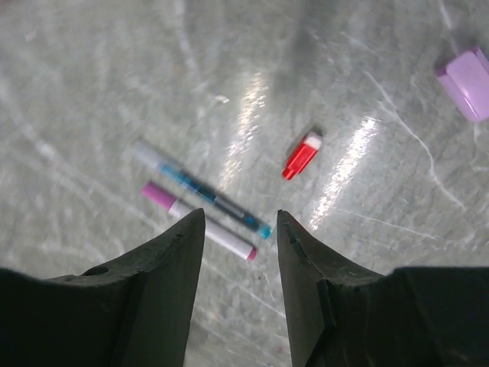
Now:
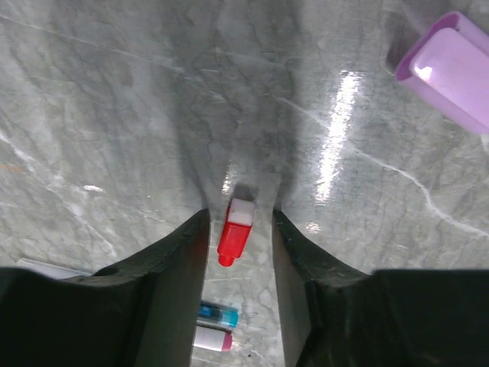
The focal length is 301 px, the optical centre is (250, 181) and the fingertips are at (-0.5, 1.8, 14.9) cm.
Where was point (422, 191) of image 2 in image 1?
[429, 159]
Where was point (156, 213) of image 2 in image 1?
[253, 129]
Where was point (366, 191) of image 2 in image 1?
[395, 150]
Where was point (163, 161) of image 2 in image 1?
[277, 93]
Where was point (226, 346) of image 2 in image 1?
[250, 257]
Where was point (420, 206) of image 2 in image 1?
[425, 171]
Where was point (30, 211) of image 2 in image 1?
[168, 105]
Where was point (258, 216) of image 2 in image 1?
[321, 149]
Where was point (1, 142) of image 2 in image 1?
[182, 51]
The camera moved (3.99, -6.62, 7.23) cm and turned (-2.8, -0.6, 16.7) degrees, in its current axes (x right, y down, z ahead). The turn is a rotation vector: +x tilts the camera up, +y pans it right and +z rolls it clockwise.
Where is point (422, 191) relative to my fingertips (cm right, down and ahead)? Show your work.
In image 1: (429, 159)
Lens distortion: small
Corrected for the turn = (429, 159) rotated by (2.8, 0.6, -16.7) degrees = (419, 92)
Parallax in y = 92 − 191 = -99 px
Pixels from centre = 92 − 181 = -89 px
Depth = (focal length × move down − pixels from centre × move ahead) ÷ parallax = (301 × (-6.62) − (-89) × 7.23) ÷ (-99) = (-1992.62 − (-643.47)) ÷ (-99) = -1349.15 ÷ (-99) = 13.6 cm
Right of the camera = (x − centre x) × depth ÷ focal length = (422 − 250) × 13.6 ÷ 301 = 7.8 cm
Down from the camera = (y − centre y) × depth ÷ focal length = (191 − 181) × 13.6 ÷ 301 = 0.5 cm
From the fingertips = (right, down, depth) − fingertips = (7.8, 0.5, 13.6) − (-0.5, 1.8, 14.9) = (8.3, -1.3, -1.3) cm
If I closed now, would that point be between the fingertips? no
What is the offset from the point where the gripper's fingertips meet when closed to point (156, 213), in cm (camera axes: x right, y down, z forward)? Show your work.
In image 1: (253, 129)
Lens distortion: small
Corrected for the turn = (253, 129) rotated by (2.8, 0.6, -16.7) degrees = (239, 115)
Parallax in y = 115 − 213 = -98 px
Pixels from centre = 115 − 181 = -66 px
Depth = (focal length × move down − pixels from centre × move ahead) ÷ parallax = (301 × (-6.62) − (-66) × 7.23) ÷ (-98) = (-1992.62 − (-477.18)) ÷ (-98) = -1515.44 ÷ (-98) = 15.5 cm
Right of the camera = (x − centre x) × depth ÷ focal length = (156 − 250) × 15.5 ÷ 301 = -4.8 cm
Down from the camera = (y − centre y) × depth ÷ focal length = (213 − 181) × 15.5 ÷ 301 = 1.6 cm
From the fingertips = (right, down, depth) − fingertips = (-4.8, 1.6, 15.5) − (-0.5, 1.8, 14.9) = (-4.3, -0.2, 0.6) cm
If I closed now, would that point be between the fingertips? maybe
